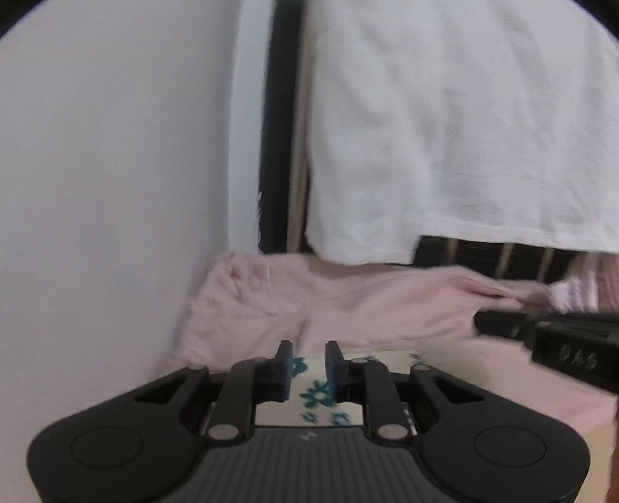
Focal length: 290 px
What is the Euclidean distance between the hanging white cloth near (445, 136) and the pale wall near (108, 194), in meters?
0.374 m
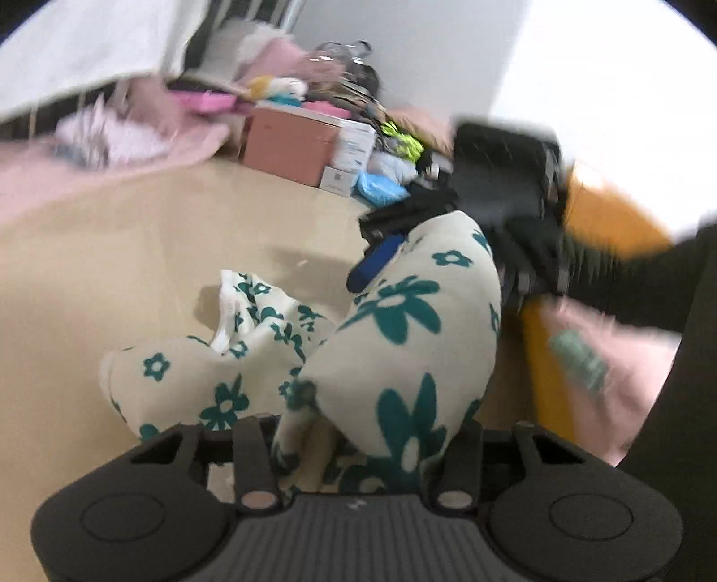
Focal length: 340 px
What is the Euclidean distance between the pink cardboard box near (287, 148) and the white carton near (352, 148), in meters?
0.128 m
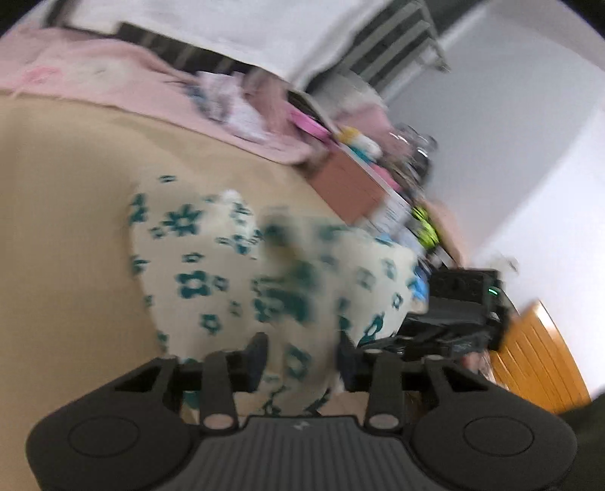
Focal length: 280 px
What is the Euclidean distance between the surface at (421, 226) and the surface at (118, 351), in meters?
0.891 m
